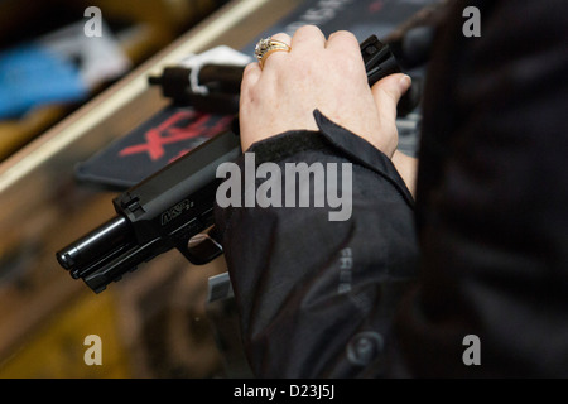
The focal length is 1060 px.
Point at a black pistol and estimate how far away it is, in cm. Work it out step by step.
Pixel: (176, 205)
Edges: (75, 278), (388, 51)
Apparent size = sqrt((388 - 75)^2 + (278 - 51)^2) = 387 px
Physical size: about 20.7 cm
Distance = focal length * physical size / apparent size = 1060 * 20.7 / 387 = 56.7 cm
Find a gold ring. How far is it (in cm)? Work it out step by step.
Pixel: (269, 48)
Edges: (255, 54), (285, 43)
Apparent size = sqrt((285 - 255)^2 + (54 - 43)^2) = 32 px
Physical size: about 1.7 cm
Distance = focal length * physical size / apparent size = 1060 * 1.7 / 32 = 56.3 cm
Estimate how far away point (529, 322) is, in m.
0.400
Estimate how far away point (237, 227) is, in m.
0.494
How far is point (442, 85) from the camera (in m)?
0.410
